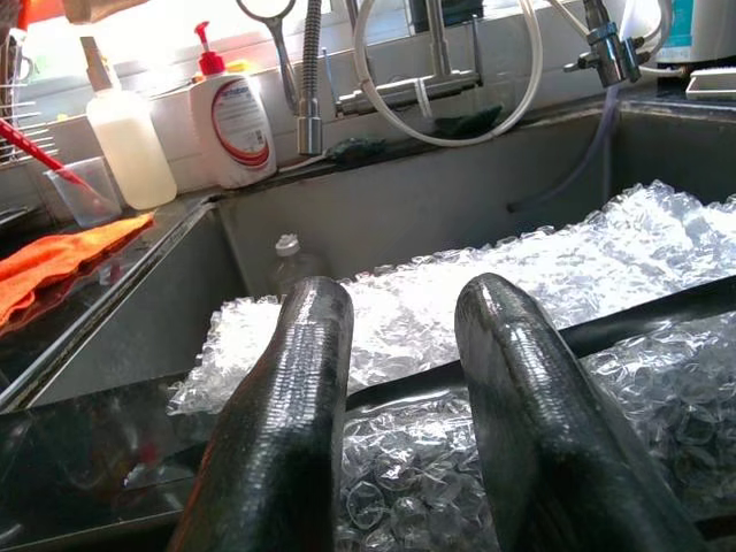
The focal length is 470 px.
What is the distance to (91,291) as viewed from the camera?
0.341 meters

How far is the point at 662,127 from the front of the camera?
0.483 meters

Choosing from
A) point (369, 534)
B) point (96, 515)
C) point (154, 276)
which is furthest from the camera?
point (154, 276)

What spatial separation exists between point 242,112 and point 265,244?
164 mm

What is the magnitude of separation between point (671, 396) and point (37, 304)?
395 millimetres

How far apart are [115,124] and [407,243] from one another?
0.388m

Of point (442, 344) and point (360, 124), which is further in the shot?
point (360, 124)

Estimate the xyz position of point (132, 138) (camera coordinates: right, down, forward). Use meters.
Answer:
(-0.293, -0.166, 0.563)

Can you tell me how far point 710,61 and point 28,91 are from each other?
2.661ft

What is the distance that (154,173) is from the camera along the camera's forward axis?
23.04 inches

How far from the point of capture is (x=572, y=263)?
0.544 feet

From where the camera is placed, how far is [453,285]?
0.172m

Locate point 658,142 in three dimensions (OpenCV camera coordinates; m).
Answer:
(0.310, -0.142, 0.494)

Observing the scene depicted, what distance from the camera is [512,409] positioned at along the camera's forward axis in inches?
2.60

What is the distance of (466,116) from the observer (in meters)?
0.553

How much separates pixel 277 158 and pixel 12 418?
1.560 feet

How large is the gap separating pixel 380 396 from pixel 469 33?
556 millimetres

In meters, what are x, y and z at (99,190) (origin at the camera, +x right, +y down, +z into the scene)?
(-0.334, -0.102, 0.562)

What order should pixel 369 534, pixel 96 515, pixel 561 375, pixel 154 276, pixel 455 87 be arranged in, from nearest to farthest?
1. pixel 561 375
2. pixel 369 534
3. pixel 96 515
4. pixel 154 276
5. pixel 455 87

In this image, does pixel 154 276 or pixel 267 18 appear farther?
pixel 267 18

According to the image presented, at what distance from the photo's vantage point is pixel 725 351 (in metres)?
0.123

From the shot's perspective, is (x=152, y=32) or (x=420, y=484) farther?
(x=152, y=32)

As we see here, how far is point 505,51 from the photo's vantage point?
0.578 m
